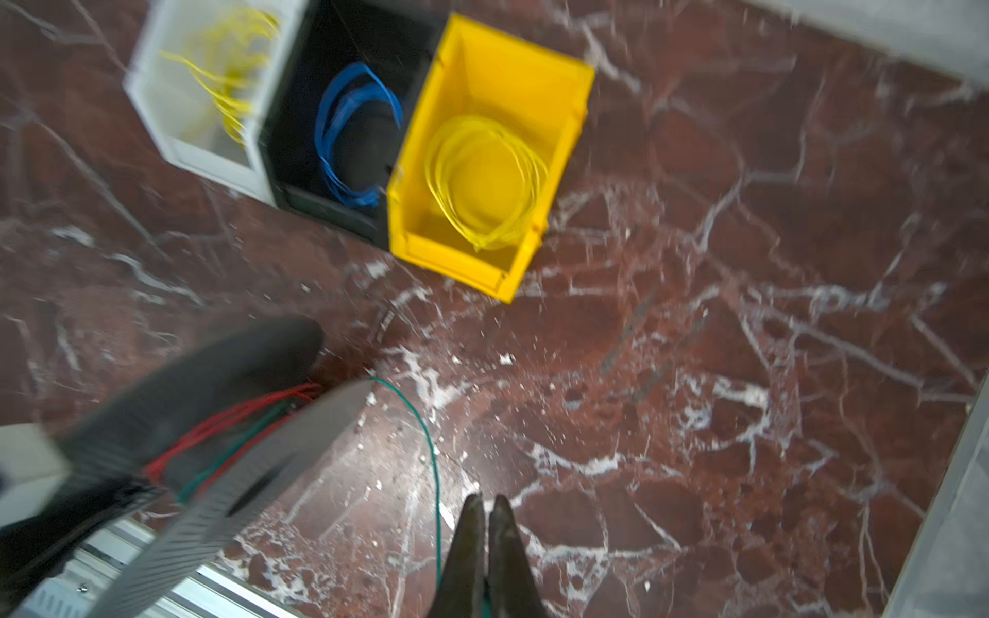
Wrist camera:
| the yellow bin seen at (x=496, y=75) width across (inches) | 4.9 |
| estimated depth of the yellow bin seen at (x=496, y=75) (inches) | 11.4 |
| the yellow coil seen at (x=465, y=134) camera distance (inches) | 12.2 |
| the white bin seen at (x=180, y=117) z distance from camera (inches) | 13.0 |
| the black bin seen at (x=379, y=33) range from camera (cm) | 30.1 |
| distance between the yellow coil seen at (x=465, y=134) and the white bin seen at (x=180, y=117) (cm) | 27.4 |
